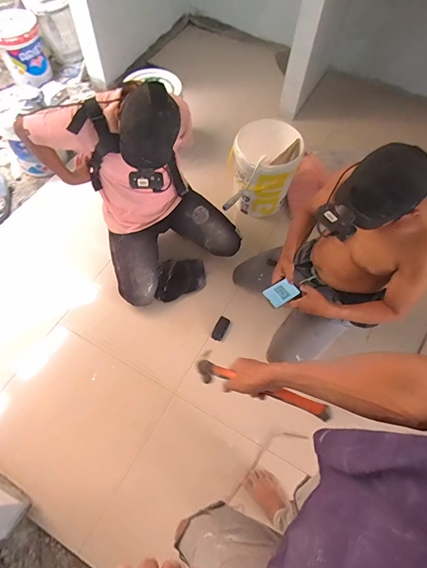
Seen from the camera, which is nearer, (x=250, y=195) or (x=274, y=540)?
(x=274, y=540)

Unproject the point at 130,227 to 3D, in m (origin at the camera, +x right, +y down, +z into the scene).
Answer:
(-0.340, -0.230, 1.447)

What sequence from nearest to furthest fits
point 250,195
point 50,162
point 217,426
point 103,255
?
point 50,162 < point 217,426 < point 250,195 < point 103,255

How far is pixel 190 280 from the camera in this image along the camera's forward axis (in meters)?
1.613

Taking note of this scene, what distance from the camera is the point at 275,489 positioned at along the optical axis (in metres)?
1.243

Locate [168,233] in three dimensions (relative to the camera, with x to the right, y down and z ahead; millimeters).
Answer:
(-199, -226, 1577)

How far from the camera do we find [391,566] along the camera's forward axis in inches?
12.98

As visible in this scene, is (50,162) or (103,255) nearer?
(50,162)

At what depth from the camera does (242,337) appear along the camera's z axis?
1514 mm

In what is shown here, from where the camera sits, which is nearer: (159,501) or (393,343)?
(159,501)

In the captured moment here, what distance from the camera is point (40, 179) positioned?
1914 mm

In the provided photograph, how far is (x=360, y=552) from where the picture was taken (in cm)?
37.8

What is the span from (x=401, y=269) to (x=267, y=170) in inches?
26.92

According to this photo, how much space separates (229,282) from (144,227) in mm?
459

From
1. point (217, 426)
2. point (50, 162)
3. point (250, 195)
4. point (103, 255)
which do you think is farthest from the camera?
point (103, 255)

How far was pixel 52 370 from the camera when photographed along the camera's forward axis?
1.531 meters

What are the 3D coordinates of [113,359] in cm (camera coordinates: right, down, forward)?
(-41.1, 31.2, 146.1)

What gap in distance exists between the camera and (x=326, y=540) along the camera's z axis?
1.453 ft

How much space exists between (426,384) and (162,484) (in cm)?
121.0

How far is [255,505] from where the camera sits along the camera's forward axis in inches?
48.57

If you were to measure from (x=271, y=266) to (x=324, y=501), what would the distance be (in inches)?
40.76

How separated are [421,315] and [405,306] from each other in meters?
0.479

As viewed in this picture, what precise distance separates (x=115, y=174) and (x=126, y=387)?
2.794ft
